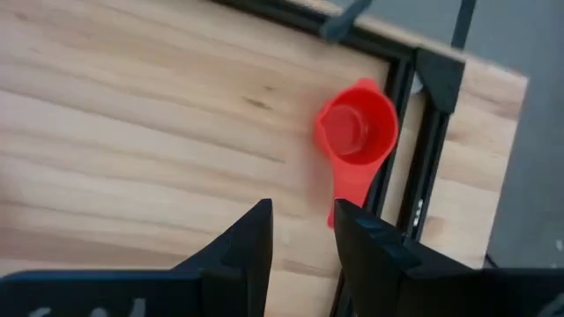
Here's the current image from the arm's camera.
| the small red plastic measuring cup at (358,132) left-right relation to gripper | right |
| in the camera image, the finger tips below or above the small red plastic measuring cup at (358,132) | below |
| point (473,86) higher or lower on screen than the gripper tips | higher |
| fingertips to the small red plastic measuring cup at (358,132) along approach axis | 20 centimetres |
